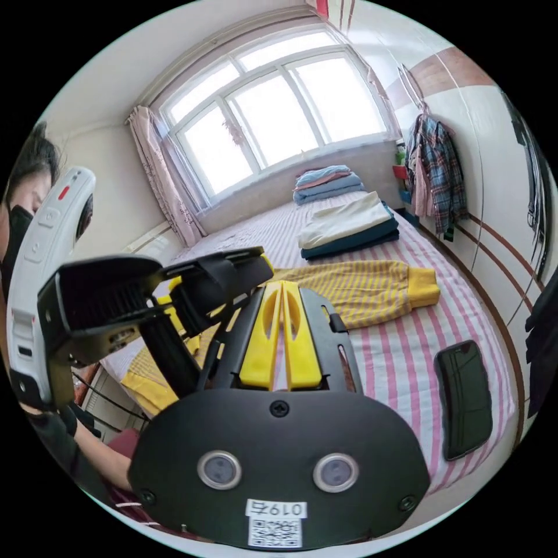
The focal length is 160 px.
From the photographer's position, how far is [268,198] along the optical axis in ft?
7.337

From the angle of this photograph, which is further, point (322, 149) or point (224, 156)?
point (224, 156)

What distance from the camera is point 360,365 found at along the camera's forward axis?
0.305 meters

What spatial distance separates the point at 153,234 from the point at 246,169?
1.903 metres

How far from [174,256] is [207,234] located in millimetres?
748

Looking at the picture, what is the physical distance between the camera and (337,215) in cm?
77.0

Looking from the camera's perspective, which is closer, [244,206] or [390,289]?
[390,289]

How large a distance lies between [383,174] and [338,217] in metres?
1.888

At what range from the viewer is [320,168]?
1824 mm

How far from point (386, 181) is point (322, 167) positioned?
941mm

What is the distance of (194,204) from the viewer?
2.475 m

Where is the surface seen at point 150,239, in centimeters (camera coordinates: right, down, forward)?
(-217.0, -73.5, 208.7)

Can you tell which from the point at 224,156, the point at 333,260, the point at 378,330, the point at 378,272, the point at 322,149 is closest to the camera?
the point at 378,330

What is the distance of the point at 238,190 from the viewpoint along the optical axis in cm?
222.7

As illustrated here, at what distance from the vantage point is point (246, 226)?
191.6cm

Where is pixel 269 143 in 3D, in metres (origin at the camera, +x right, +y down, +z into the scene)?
(-0.195, -2.214, 1.989)

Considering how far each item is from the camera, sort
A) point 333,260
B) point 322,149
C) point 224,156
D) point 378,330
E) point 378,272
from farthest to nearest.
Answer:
point 224,156 → point 322,149 → point 333,260 → point 378,272 → point 378,330

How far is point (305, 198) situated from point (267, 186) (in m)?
0.838

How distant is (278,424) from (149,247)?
117.90 inches

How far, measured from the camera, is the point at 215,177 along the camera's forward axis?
8.004ft

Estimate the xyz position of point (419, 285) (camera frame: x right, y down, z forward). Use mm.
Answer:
(353, 4, 327)

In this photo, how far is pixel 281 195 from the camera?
2.182m

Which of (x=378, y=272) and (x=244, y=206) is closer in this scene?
(x=378, y=272)
